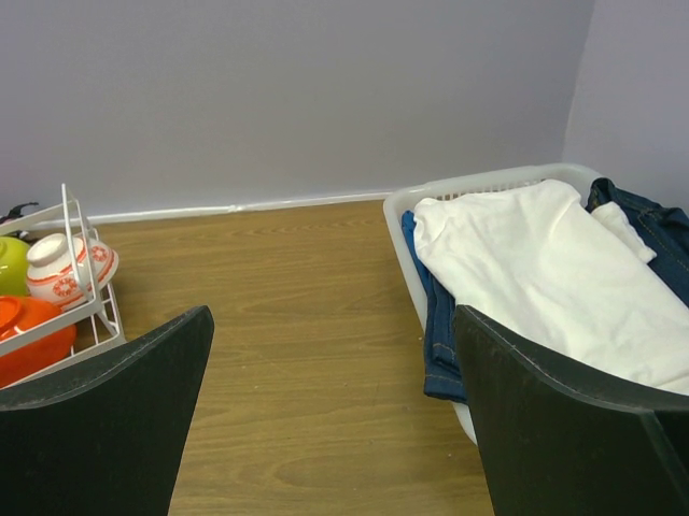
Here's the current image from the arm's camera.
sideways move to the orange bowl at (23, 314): 33.3 cm to the left
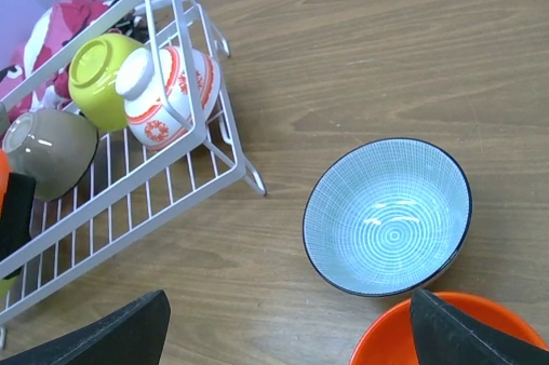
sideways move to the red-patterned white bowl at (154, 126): 13.2 cm to the left
